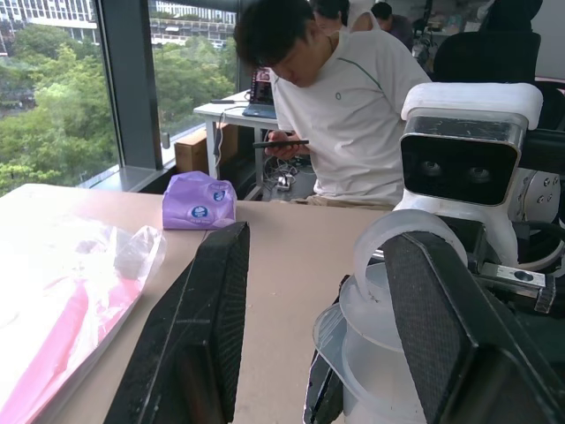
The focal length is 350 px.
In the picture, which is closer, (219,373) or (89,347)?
(219,373)

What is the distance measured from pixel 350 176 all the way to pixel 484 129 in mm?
847

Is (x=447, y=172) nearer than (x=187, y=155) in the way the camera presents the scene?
Yes

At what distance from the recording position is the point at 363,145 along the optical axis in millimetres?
932

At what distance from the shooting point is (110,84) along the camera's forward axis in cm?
115.2

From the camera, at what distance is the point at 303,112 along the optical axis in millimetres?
940

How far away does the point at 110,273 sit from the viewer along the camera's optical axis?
41.2 centimetres

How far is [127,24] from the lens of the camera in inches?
42.19

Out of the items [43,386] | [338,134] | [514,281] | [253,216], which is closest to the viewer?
[514,281]

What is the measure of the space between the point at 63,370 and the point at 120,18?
3.590 feet

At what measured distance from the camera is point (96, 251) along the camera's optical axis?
1.452ft

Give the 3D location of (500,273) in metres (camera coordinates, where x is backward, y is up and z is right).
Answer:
(-0.143, -0.023, 0.086)

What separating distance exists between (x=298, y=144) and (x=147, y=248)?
0.609m

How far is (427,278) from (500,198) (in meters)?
0.084

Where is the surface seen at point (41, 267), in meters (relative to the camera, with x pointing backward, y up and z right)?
(-0.419, -0.061, -0.288)

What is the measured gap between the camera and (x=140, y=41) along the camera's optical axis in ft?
3.577

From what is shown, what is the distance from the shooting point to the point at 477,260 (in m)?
0.139
